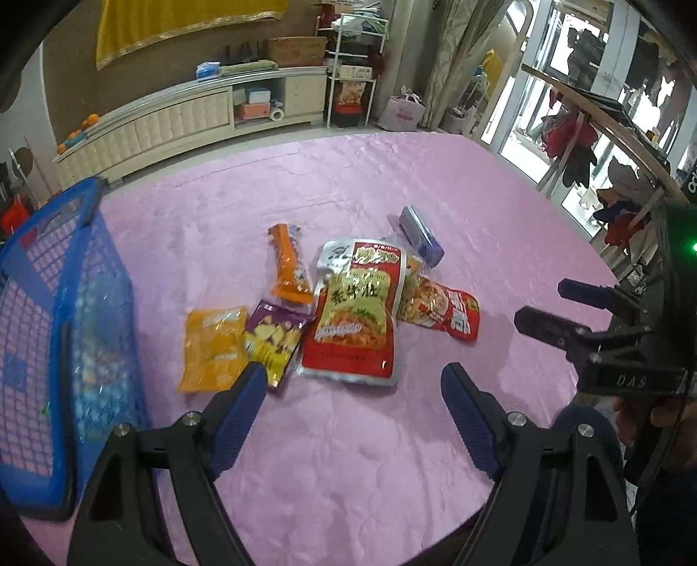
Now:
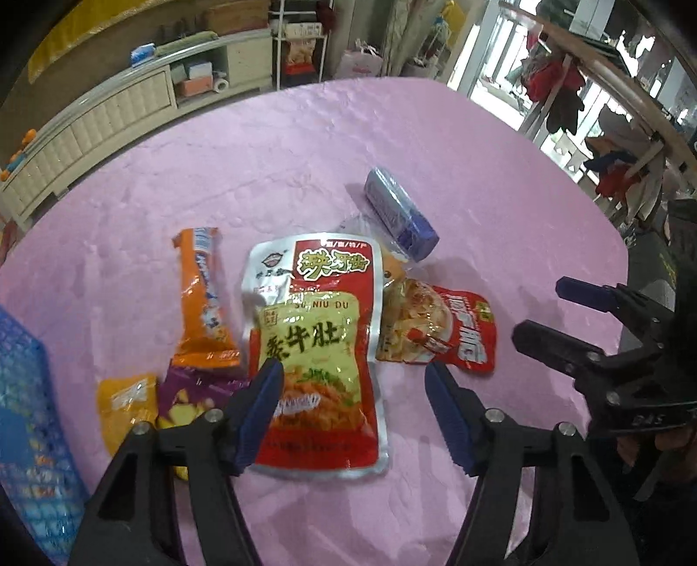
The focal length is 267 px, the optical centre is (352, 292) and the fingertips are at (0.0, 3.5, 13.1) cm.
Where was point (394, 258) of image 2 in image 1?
[414, 259]
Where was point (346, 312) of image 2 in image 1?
[383, 281]
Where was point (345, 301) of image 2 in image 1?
[383, 276]
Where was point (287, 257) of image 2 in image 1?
[349, 249]
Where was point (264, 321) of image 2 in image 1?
[332, 281]
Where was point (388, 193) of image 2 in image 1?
[415, 221]
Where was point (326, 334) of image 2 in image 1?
[370, 291]
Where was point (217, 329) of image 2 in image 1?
[302, 280]
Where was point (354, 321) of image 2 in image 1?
[387, 288]
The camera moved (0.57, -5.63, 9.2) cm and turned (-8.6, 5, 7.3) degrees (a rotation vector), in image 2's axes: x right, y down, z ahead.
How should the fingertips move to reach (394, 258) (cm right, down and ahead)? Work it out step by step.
In image 1: (414, 259)
Lens distortion: small
Corrected for the turn = (414, 259) rotated by (8.6, -5, -7.3) degrees = (384, 212)
Parallax in y = 212 − 258 = -46 px
Pixels from centre = 212 − 292 = -80 px
Depth = (focal length × move down − pixels from centre × move ahead) / parallax = (267 × (-5.63) − (-80) × 9.2) / (-46) = (-1503.21 − (-736)) / (-46) = -767.21 / (-46) = 16.7 cm
Right of the camera = (x − centre x) × depth / focal length = (394 − 352) × 16.7 / 267 = 2.6 cm
Down from the camera = (y − centre y) × depth / focal length = (258 − 292) × 16.7 / 267 = -2.1 cm
Offset = (right, down, depth) − fingertips = (2.6, -2.1, 16.7) − (0.0, 3.5, 13.1) = (2.6, -5.6, 3.6) cm
Between the fingers? no
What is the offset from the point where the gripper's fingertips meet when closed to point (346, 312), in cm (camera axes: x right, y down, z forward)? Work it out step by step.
In image 1: (383, 281)
Lens distortion: small
Corrected for the turn = (383, 281) rotated by (8.6, -5, -7.3) degrees = (356, 238)
Parallax in y = 238 − 312 = -74 px
Pixels from centre = 238 − 292 = -54 px
Depth = (focal length × move down − pixels from centre × move ahead) / parallax = (267 × (-5.63) − (-54) × 9.2) / (-74) = (-1503.21 − (-496.8)) / (-74) = -1006.41 / (-74) = 13.6 cm
Right of the camera = (x − centre x) × depth / focal length = (346 − 352) × 13.6 / 267 = -0.3 cm
Down from the camera = (y − centre y) × depth / focal length = (312 − 292) × 13.6 / 267 = 1.0 cm
Offset = (right, down, depth) − fingertips = (-0.3, 1.0, 13.6) − (0.0, 3.5, 13.1) = (-0.3, -2.5, 0.5) cm
Between the fingers? no
